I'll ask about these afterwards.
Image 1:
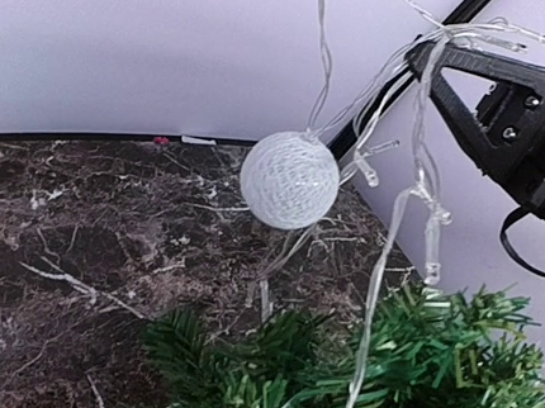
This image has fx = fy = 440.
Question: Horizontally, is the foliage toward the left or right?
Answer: Right.

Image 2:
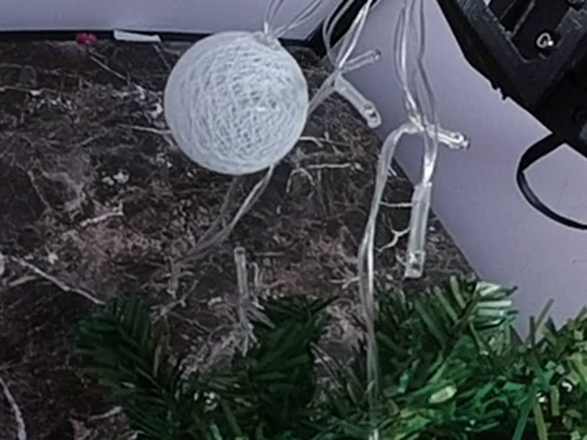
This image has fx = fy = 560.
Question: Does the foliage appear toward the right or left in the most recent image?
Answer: Right.

